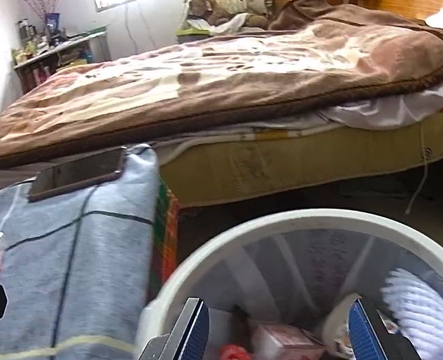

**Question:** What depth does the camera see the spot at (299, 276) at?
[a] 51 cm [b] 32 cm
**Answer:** b

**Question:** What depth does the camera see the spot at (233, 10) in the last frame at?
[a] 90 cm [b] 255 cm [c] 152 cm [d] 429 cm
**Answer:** b

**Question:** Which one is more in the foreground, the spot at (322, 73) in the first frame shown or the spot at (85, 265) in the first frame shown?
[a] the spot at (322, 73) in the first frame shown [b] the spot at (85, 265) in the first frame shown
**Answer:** b

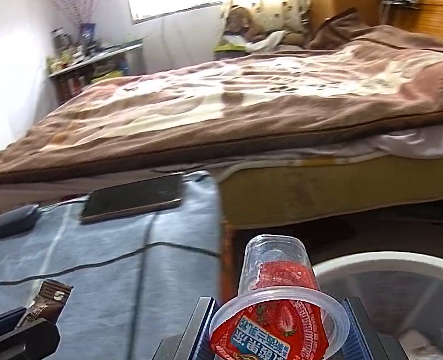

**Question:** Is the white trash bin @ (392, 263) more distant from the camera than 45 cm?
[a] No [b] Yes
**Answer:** a

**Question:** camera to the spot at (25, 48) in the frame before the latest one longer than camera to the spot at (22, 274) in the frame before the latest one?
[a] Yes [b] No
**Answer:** a

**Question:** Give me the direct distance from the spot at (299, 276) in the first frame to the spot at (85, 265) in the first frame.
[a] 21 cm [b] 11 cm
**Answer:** a

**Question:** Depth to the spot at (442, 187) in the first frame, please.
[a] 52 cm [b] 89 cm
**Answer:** b

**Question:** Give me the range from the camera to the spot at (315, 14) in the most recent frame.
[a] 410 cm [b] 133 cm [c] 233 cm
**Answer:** c

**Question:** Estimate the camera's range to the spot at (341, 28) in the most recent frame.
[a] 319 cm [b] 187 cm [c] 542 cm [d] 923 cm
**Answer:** b

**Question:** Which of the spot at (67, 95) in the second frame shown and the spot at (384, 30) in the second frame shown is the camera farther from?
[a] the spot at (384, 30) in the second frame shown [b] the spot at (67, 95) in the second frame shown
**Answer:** b

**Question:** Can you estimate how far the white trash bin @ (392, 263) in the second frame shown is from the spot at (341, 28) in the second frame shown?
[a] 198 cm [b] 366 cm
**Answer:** a

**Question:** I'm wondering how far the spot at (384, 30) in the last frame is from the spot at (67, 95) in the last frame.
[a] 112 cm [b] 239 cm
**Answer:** b

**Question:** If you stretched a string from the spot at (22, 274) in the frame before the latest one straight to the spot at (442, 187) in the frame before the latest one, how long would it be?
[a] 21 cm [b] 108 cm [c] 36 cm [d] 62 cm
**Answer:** b

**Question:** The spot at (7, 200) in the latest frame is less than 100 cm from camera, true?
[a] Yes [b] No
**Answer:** a

